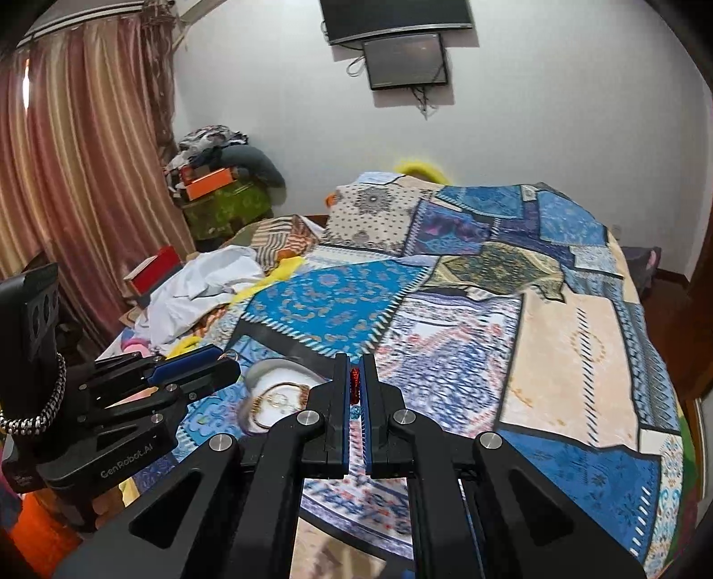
the spot at (153, 261) z distance from camera (m):
1.002
camera range to the spot at (244, 111) (m):
1.482
range offset the spot at (324, 128) behind the spot at (396, 253) (m):
0.806
the spot at (239, 347) depth from viewpoint (m):
0.363
depth at the spot at (287, 443) (m):
0.065
